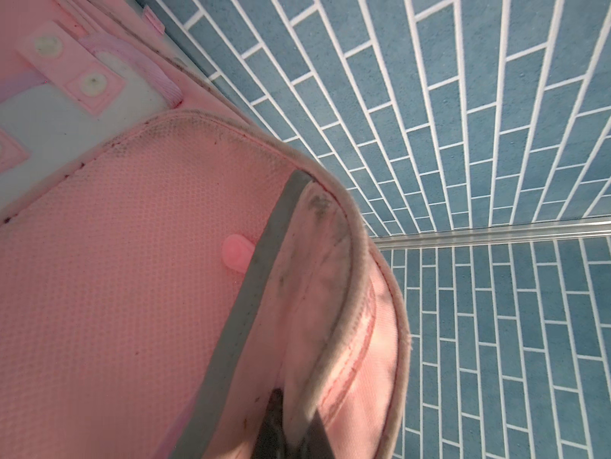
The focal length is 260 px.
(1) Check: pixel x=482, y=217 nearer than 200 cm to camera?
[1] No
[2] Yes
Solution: 2
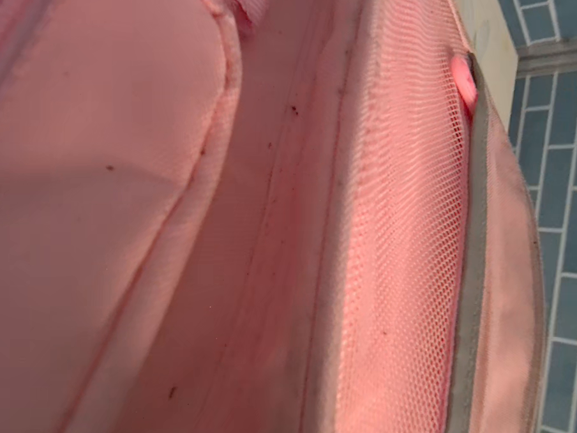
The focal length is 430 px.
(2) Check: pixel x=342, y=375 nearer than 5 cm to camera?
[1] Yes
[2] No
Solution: 2
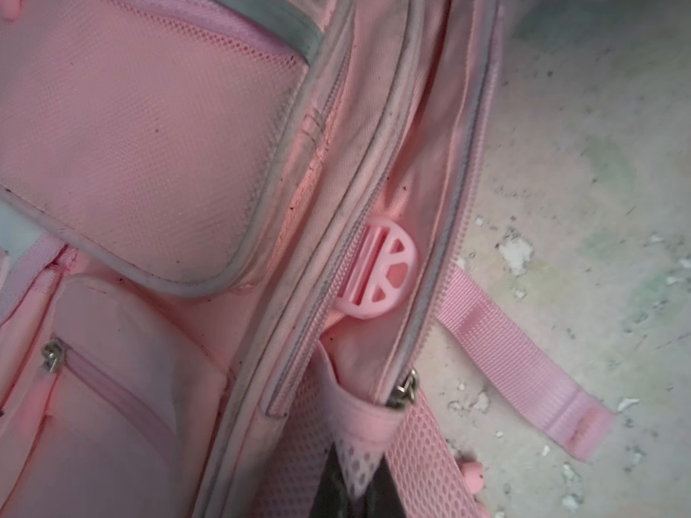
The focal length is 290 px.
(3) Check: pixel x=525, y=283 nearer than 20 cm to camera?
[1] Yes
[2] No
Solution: 1
